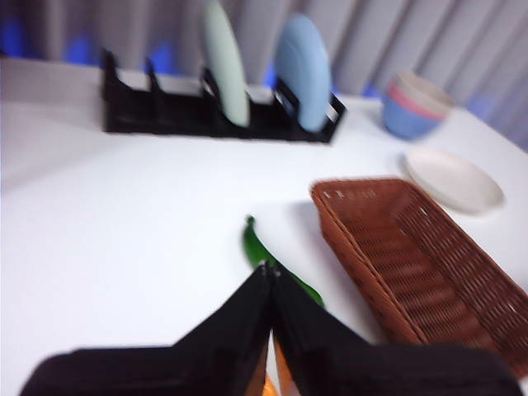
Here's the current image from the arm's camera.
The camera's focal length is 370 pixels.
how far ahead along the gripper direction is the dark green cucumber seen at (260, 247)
26.5 cm along the approach axis.
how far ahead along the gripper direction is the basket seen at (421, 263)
32.3 cm along the approach axis.
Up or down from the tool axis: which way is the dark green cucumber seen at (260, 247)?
It's down in the gripper's frame.
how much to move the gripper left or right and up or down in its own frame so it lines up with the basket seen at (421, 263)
Move 20.0 cm to the right and 18.4 cm down.
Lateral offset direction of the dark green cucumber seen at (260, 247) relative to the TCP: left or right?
Left, no doubt.
